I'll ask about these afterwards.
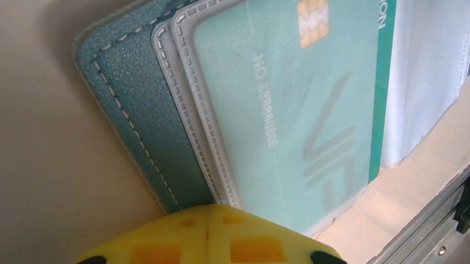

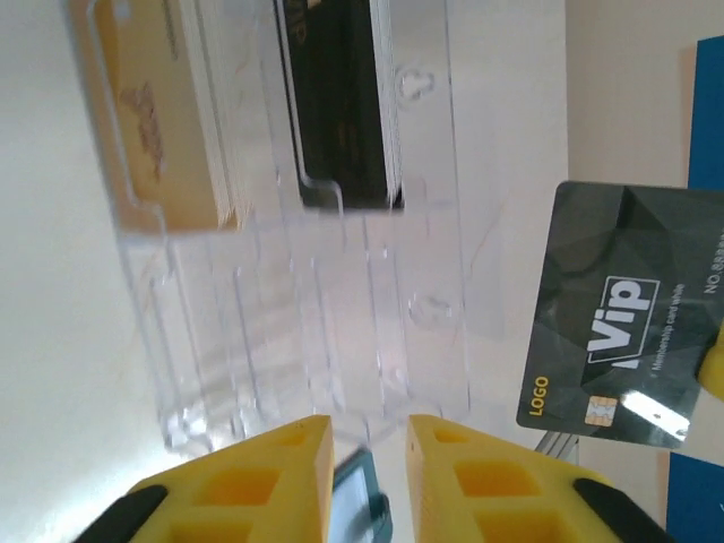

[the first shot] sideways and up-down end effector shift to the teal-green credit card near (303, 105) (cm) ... 2.4 to the right / 3.4 up
